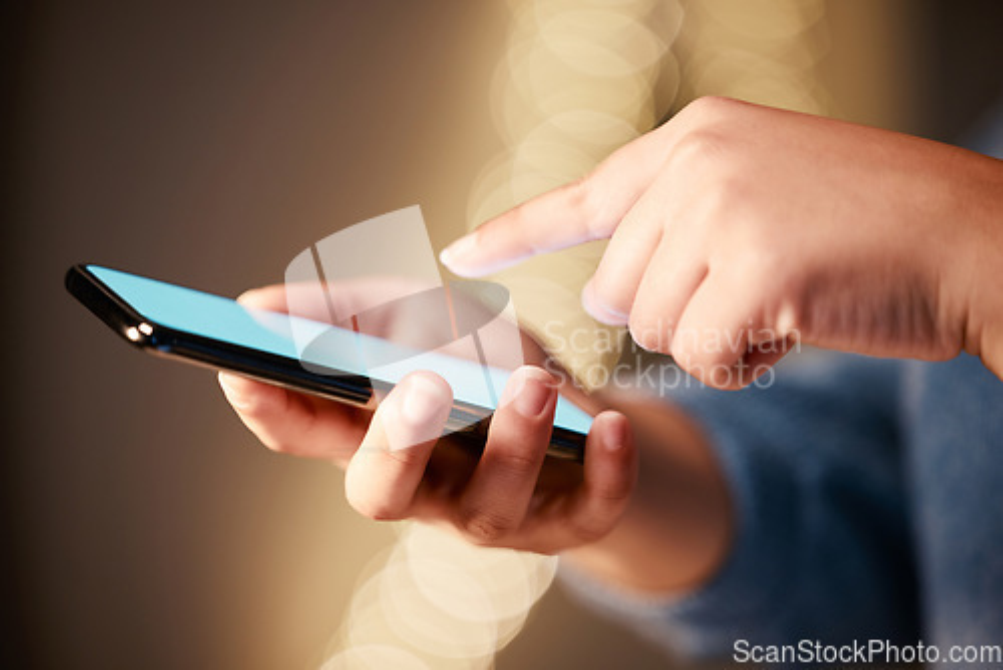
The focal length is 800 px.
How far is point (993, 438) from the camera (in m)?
0.280
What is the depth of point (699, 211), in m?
0.193
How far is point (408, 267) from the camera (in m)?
0.286
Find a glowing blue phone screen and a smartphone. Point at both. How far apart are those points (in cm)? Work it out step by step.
Glowing blue phone screen: at (283, 342), depth ≈ 21.4 cm
Smartphone: at (283, 358), depth ≈ 20.0 cm
Gap in the image plane ≈ 0.5 cm
Depth gap = 21.4 - 20.0 = 1.4 cm
Distance = √(gap in the image plane² + depth gap²) = √(0.5² + 1.4²) = 1.5 cm
